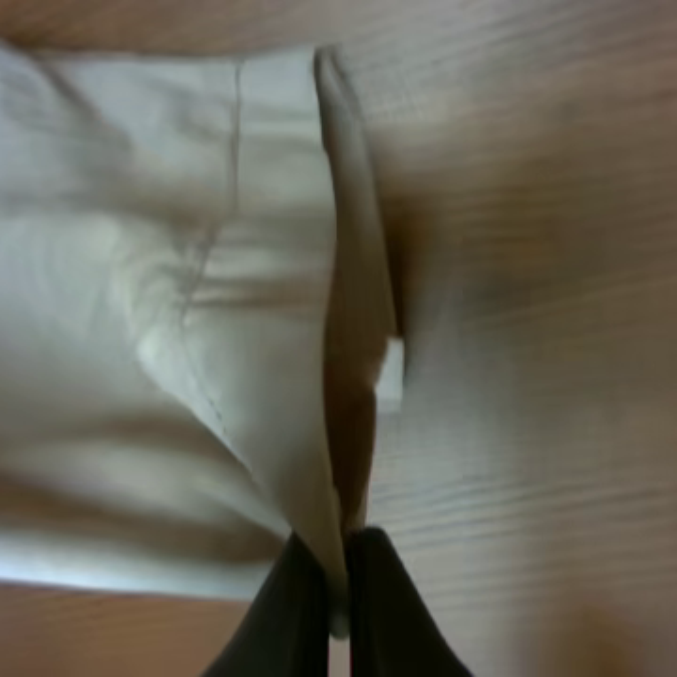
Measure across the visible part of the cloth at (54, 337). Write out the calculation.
Actual size ≈ 23.3 cm
Endpoints: (38, 581), (74, 54)
Size in pixels = sqrt((74 - 38)^2 + (581 - 54)^2) = 528 px
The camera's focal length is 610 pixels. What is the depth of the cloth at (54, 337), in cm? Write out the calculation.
Distance from the camera = focal length * actual size / size in pixels = 610 * 23.3 / 528 = 26.9 cm
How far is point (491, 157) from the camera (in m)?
0.220
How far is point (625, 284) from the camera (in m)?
0.228
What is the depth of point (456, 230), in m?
0.232
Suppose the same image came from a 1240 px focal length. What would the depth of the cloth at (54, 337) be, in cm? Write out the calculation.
Distance from the camera = focal length * actual size / size in pixels = 1240 * 23.3 / 528 = 54.7 cm
